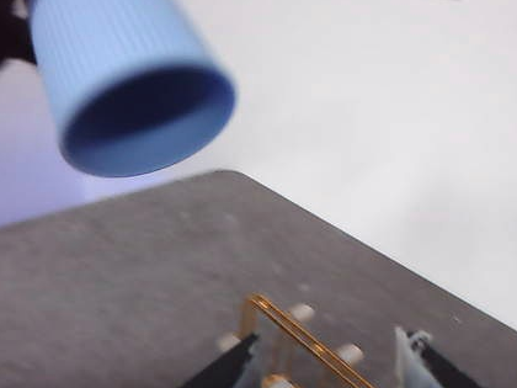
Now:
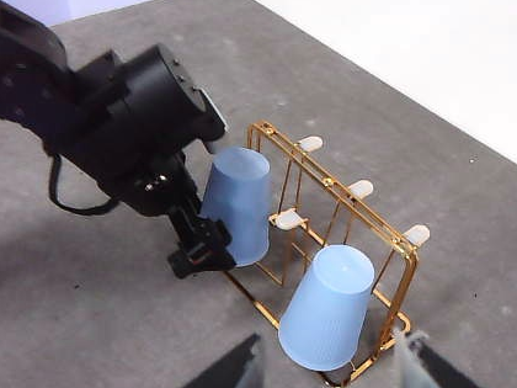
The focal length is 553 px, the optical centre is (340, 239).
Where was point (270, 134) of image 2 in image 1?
[262, 306]
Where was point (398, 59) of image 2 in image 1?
[383, 228]
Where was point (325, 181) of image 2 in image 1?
[314, 348]
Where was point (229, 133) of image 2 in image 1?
[227, 300]
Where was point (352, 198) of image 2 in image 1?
[341, 365]
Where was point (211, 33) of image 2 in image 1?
[213, 210]
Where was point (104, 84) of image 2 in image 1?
moved
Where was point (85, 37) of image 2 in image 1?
[99, 217]
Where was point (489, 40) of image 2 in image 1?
[463, 211]
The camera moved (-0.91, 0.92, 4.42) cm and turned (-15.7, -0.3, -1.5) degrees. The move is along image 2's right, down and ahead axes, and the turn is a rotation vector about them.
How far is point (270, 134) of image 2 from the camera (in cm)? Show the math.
Same point in image 1: (262, 306)
Lens distortion: small
Without the rotation = (262, 306) rotated by (15.7, 0.3, 1.5) degrees = (265, 151)
Parallax in y = 151 - 134 = 17 px
Pixels from centre = 151 - 239 = -88 px
Depth = (focal length * move down - pixels from centre * move ahead) / parallax = (553 * 0.92 - (-88) * 4.42) / 17 = (508.76 - (-388.96)) / 17 = 897.72 / 17 = 52.8 cm
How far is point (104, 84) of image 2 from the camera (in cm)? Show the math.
Same point in image 1: it moved, so can't triangulate
Estimated depth: about 40.4 cm
